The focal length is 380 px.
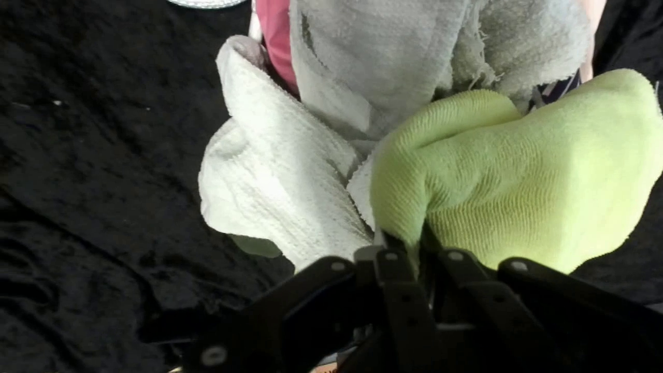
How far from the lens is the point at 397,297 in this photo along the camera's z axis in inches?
3.86

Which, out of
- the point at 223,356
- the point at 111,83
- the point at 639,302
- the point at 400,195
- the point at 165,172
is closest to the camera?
the point at 223,356

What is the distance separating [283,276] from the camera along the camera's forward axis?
1.333ft

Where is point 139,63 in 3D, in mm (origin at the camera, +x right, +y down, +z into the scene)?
(-158, -102, 309)

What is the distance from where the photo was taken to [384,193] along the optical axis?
0.492ft

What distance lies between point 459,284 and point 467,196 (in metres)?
0.052

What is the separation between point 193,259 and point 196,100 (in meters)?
0.163

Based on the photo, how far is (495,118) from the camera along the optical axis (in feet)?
0.547

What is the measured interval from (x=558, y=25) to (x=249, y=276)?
1.120 feet

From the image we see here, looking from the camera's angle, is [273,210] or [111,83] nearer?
[273,210]

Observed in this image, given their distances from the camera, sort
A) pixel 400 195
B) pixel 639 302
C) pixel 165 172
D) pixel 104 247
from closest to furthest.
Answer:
pixel 400 195, pixel 165 172, pixel 104 247, pixel 639 302

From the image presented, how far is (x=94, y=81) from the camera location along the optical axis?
1.024ft

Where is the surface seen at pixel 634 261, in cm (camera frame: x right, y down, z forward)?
(33.3, 8.1, 42.1)

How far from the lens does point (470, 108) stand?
0.532ft

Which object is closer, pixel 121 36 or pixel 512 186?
pixel 512 186

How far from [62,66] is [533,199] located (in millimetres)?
350

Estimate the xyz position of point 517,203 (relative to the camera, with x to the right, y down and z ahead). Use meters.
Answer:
(0.074, 0.006, 0.152)

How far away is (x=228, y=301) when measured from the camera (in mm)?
410

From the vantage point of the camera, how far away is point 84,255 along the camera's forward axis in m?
0.377

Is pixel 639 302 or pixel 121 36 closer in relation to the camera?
pixel 121 36

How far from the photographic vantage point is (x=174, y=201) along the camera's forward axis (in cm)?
36.1

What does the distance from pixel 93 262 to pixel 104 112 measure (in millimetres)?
158

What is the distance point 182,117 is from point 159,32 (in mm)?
68
